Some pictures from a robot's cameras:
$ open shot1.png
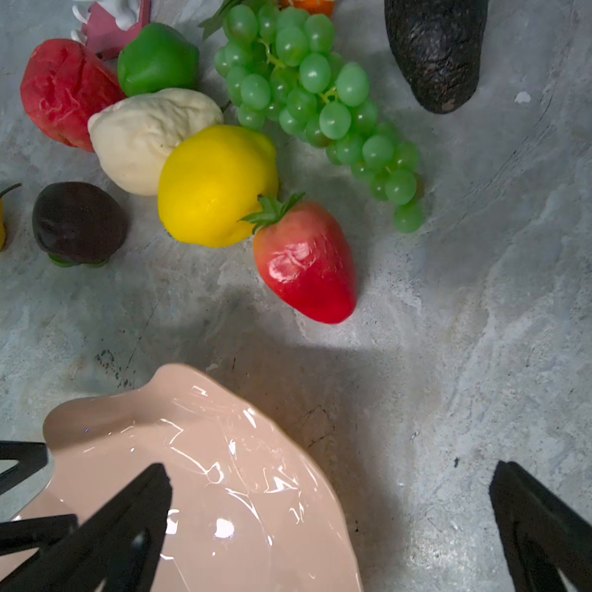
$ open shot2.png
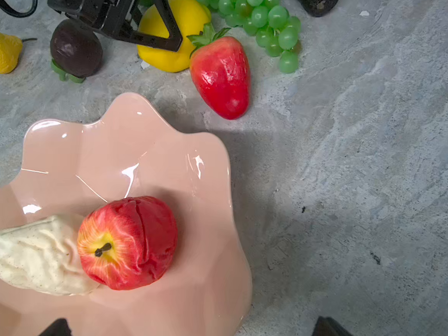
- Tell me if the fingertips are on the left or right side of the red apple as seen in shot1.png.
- Right
